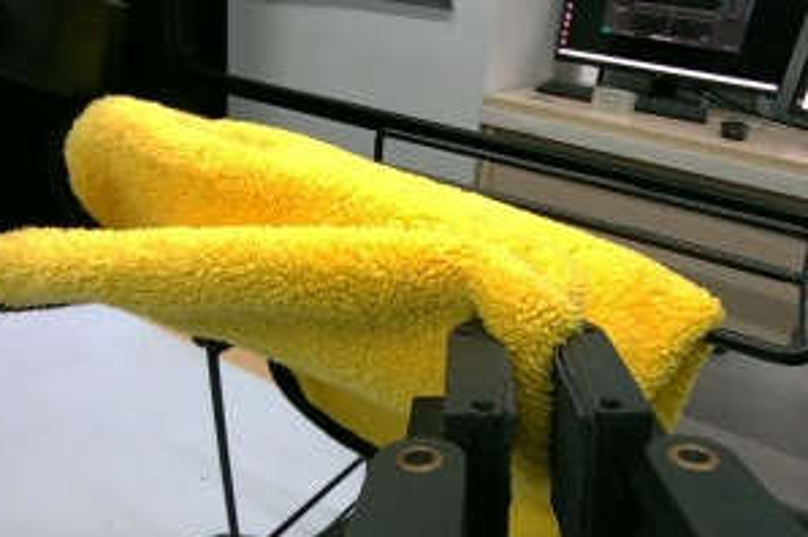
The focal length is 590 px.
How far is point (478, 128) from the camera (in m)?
1.426
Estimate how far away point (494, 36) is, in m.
1.343
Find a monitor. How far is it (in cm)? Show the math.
Location: (700, 44)
Opposite edges: (557, 47), (793, 47)
Size in the image = 793 − 557 = 236 px
True size ≈ 60.5 cm
Distance = focal length × true size / size in the image = 590 × 60.5 / 236 = 151.2 cm
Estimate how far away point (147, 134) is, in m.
0.130
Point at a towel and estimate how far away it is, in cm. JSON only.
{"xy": [291, 250], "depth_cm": 10.4}
